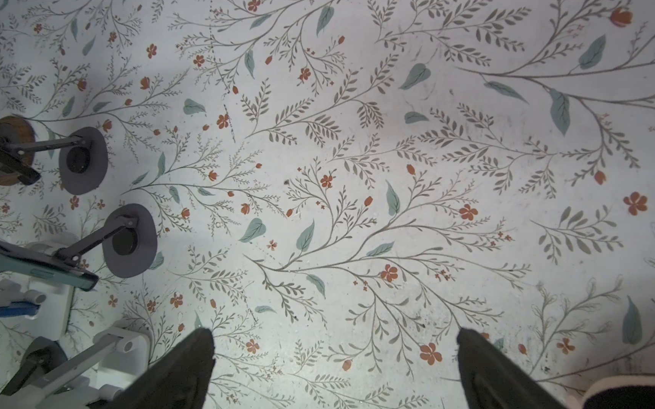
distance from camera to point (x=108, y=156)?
0.339 m
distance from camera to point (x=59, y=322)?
0.333 m
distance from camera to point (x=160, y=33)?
0.327 m
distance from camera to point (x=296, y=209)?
0.272 m
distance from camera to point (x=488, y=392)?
0.079 m
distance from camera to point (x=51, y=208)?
0.359 m
